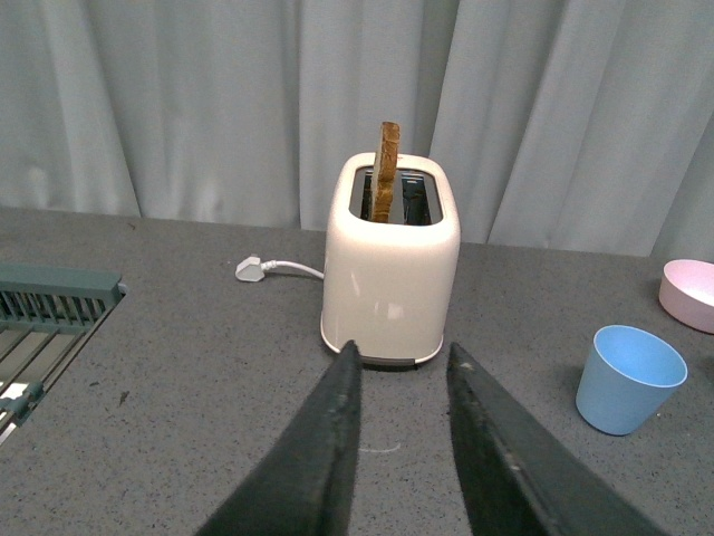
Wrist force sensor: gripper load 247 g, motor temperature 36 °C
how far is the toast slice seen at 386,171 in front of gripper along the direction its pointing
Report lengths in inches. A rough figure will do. 12 inches
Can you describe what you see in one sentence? A cream toaster with a slice of bread sticking out of it stands on a dark grey surface in front of pale curtains, with a blue cup and a pink container to the right and part of a green rack to the left.
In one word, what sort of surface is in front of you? Table
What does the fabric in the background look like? It is plain and pale grey, hanging in soft vertical folds.
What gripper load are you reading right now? The gripper load is 247 g.
